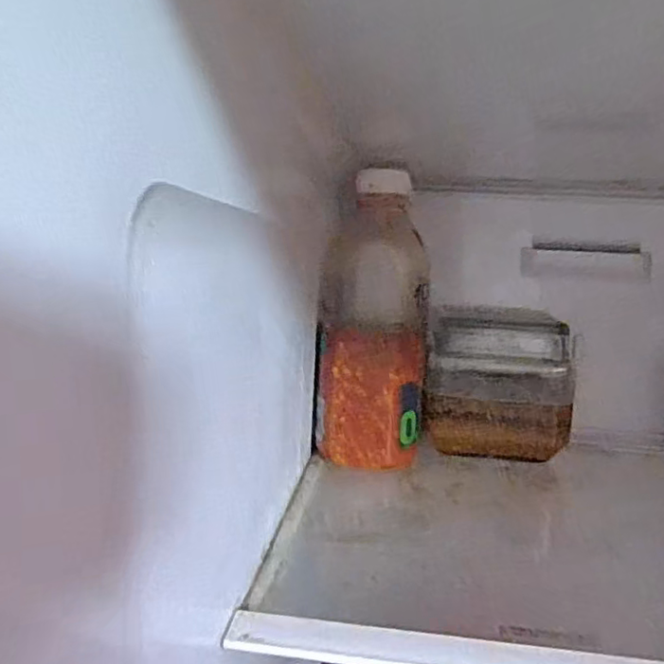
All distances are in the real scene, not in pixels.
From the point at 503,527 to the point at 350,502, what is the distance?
0.307ft

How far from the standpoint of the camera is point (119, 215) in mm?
119

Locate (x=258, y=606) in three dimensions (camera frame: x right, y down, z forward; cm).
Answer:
(-3.2, 11.9, 25.8)

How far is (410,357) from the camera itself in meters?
0.428

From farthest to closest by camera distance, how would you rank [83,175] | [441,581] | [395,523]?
[395,523], [441,581], [83,175]

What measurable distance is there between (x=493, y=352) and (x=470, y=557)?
18.1cm

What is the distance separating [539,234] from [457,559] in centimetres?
33.9

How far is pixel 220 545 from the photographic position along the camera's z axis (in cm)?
23.2

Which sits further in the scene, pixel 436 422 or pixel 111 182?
pixel 436 422

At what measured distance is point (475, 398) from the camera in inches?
17.86

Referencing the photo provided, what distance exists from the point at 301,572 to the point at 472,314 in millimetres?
247

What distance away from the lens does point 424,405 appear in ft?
1.516

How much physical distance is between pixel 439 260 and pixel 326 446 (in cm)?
21.3

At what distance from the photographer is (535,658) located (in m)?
0.237

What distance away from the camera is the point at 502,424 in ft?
1.489

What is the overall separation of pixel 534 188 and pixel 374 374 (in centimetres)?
25.2

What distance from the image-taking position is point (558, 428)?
1.490 ft

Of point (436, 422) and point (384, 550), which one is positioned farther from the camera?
point (436, 422)

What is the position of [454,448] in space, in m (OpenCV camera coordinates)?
(0.096, 0.091, 0.462)

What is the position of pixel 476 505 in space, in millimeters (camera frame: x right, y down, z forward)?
(95, 113, 388)

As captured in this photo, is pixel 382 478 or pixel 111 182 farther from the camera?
pixel 382 478

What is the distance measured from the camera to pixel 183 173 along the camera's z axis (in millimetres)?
151

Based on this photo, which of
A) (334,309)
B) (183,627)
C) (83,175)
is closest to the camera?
(83,175)
